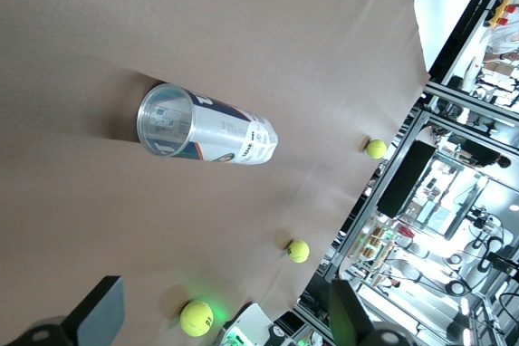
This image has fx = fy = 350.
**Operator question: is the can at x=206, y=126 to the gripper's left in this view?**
Yes.

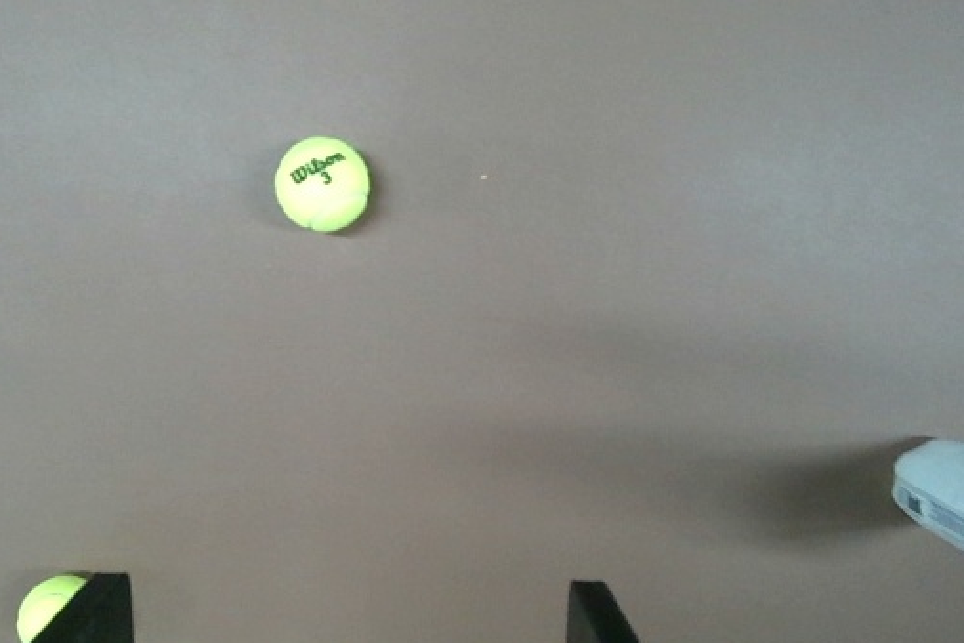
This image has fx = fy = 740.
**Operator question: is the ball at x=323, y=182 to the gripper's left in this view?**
Yes.

